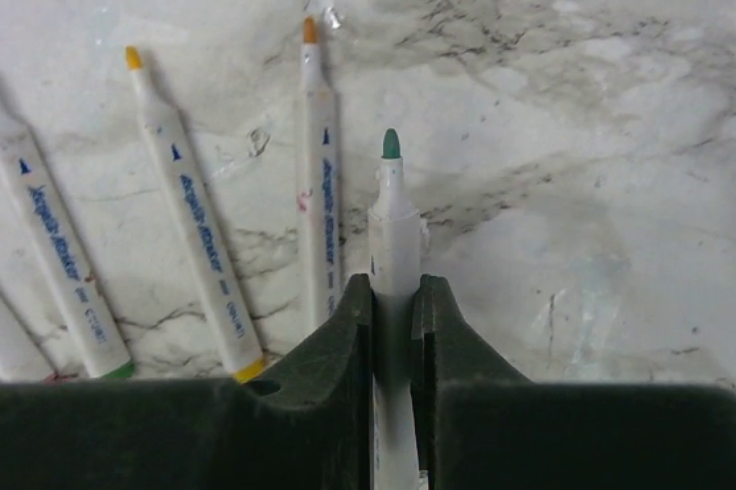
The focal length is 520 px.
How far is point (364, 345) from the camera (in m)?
0.101
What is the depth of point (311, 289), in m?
0.166
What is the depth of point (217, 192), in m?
0.169
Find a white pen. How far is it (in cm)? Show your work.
Location: (175, 163)
Edges: (173, 219), (210, 206)
Apparent size = √((210 - 173)² + (219 - 206)²) = 39 px
Real size ≈ 1.2 cm
Distance = focal length · real size / apparent size = 520 · 1.2 / 39 = 16.0 cm
